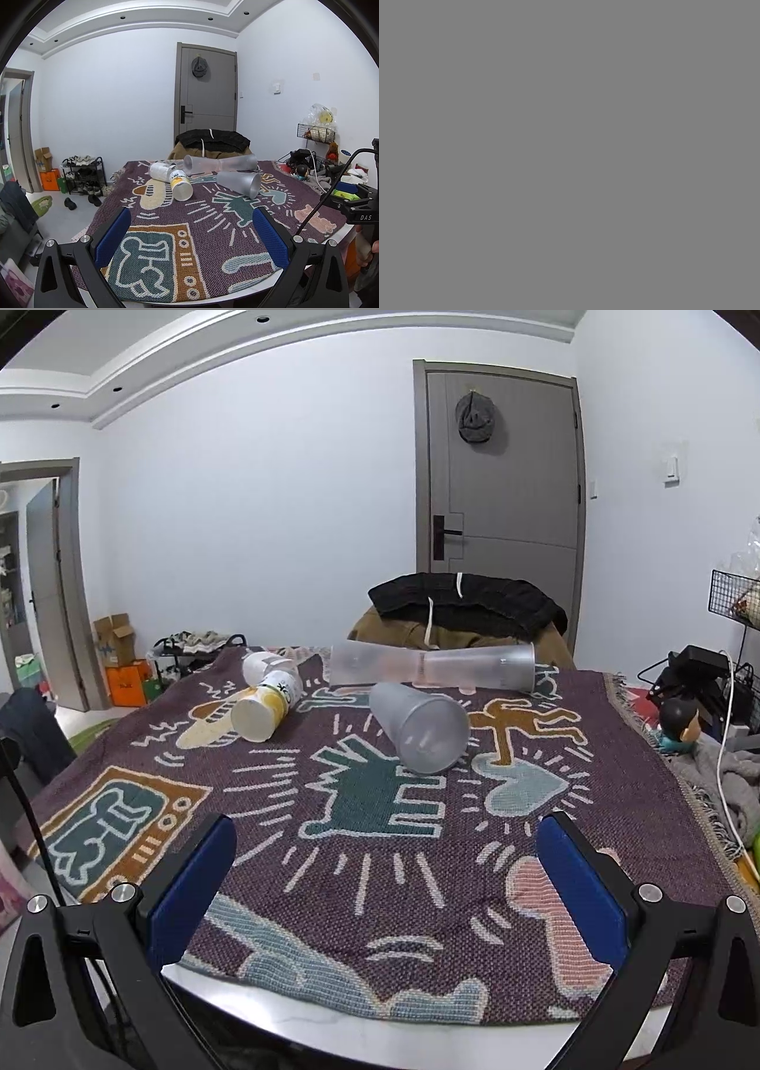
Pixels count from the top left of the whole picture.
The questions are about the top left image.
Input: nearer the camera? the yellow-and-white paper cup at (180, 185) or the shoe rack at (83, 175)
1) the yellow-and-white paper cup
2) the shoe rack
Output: 1)
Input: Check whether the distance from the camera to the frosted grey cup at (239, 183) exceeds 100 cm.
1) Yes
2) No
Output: 2)
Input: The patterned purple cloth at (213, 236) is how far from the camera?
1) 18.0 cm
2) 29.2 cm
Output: 2)
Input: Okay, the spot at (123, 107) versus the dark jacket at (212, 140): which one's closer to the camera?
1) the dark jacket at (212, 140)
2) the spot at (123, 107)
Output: 1)
